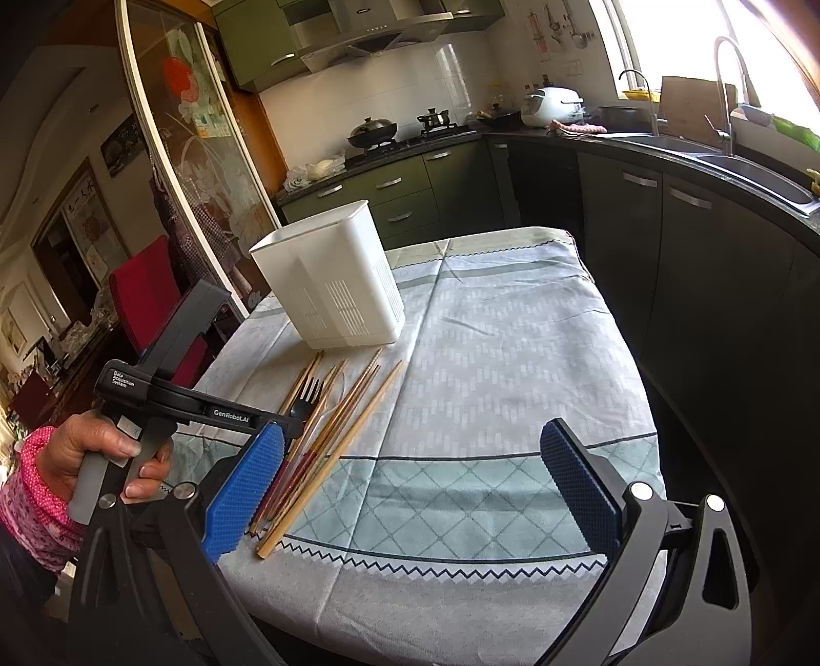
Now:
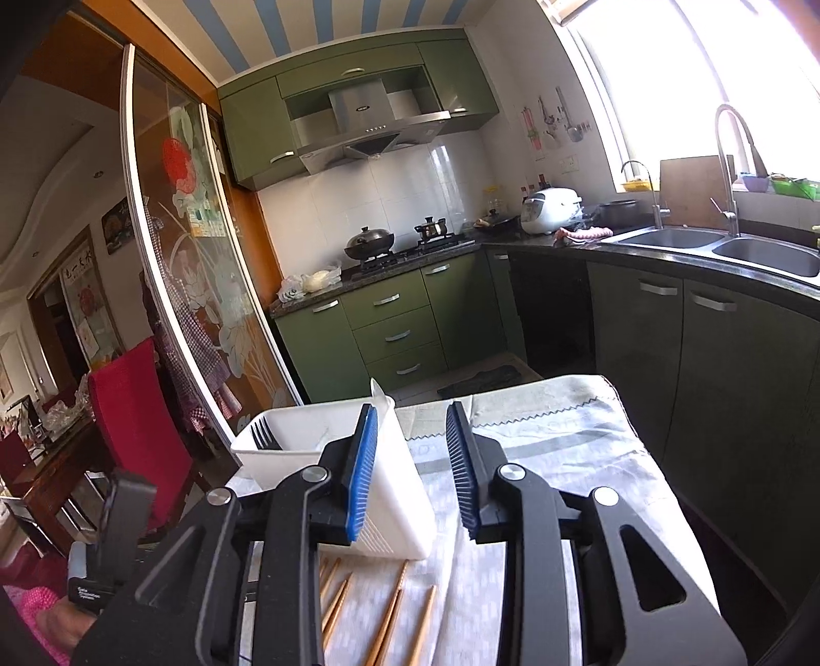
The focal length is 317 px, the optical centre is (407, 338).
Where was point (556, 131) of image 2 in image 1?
[561, 37]
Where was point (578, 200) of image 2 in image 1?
[579, 100]
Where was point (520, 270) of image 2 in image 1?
[517, 158]
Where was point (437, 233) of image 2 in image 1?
[439, 123]
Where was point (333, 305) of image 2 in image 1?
[338, 189]
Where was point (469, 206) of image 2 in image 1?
[474, 100]
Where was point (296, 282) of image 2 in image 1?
[301, 171]
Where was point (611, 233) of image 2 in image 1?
[605, 131]
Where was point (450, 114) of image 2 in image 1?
[453, 15]
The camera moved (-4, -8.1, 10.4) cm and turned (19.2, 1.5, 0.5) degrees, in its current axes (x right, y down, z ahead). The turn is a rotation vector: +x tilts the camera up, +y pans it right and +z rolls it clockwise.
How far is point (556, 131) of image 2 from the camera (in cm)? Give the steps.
Same point in image 1: (561, 37)
Lens distortion: too large to triangulate
Estimated depth ≈ 135.4 cm
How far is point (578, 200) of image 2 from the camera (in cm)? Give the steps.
Same point in image 1: (579, 100)
Lens distortion: too large to triangulate
Estimated depth ≈ 129.2 cm
